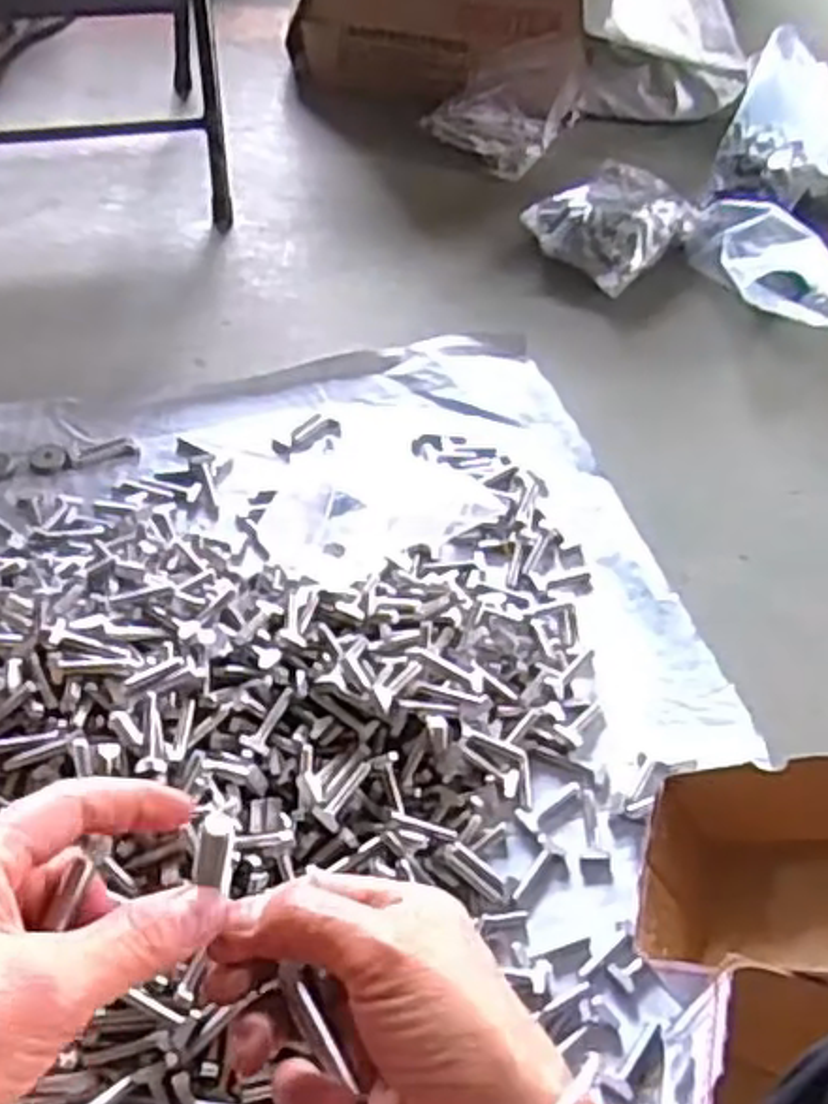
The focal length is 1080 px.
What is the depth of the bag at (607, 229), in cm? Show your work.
Opposite edges: (558, 261), (657, 175)
True size ≈ 14.3 cm
Size in the image = √((657 − 558)² + (261 − 175)²) = 131 px
Depth = focal length × true size / size in the image = 1080 × 14.3 / 131 = 117.9 cm
